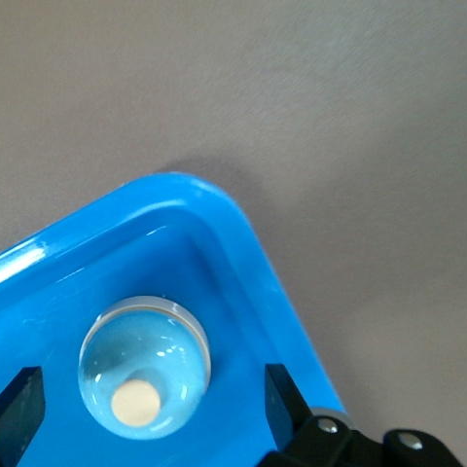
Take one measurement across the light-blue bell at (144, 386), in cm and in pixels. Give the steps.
Actual size ≈ 6.3 cm
Edges: (144, 296), (144, 439)
Size in pixels = 439 - 296 = 143 px
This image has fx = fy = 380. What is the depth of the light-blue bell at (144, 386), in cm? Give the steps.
Distance = focal length * actual size / size in pixels = 380 * 6.3 / 143 = 16.7 cm
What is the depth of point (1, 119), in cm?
18.3
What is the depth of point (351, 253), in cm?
18.7
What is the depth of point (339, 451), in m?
0.094
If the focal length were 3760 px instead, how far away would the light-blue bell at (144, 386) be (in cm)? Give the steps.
Distance = focal length * actual size / size in pixels = 3760 * 6.3 / 143 = 165.7 cm
